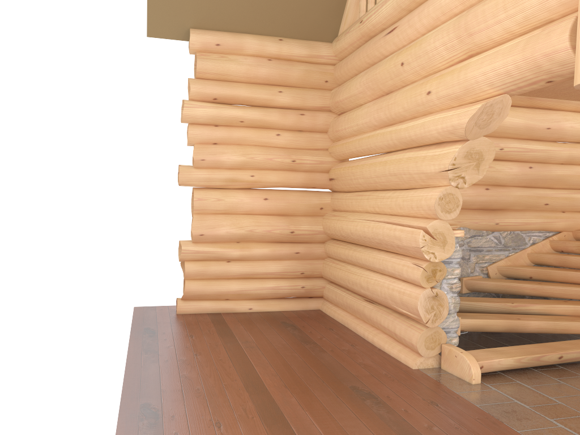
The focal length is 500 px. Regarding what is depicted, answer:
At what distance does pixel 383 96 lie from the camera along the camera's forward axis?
651cm

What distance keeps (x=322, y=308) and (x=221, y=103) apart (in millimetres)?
3678

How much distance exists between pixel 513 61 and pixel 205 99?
485cm

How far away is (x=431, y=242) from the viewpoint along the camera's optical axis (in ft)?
17.6

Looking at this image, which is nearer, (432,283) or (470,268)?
(432,283)

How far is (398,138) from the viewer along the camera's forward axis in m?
5.97

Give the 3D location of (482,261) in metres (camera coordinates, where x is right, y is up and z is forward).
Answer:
(2.73, -0.63, 7.12)

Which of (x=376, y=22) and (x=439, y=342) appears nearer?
(x=439, y=342)

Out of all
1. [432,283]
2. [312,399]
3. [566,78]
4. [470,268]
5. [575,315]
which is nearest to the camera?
[566,78]

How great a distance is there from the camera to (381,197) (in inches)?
259

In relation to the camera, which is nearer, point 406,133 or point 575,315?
point 406,133

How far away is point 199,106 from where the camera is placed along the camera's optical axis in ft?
25.0

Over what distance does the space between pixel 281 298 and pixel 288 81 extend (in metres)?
3.53

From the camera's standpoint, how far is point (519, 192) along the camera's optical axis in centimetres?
709

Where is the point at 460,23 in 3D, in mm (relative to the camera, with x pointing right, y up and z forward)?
(1602, 1826, 4728)

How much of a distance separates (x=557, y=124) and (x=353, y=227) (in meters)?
3.28

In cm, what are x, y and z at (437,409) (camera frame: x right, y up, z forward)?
(128, -167, 437)

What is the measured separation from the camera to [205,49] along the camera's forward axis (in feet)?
25.2

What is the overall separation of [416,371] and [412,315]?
586 millimetres

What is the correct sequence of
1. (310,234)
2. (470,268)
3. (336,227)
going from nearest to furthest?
(470,268) < (336,227) < (310,234)

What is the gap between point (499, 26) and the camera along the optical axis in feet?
14.0

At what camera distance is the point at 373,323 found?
6.53m

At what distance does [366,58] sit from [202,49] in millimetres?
2520
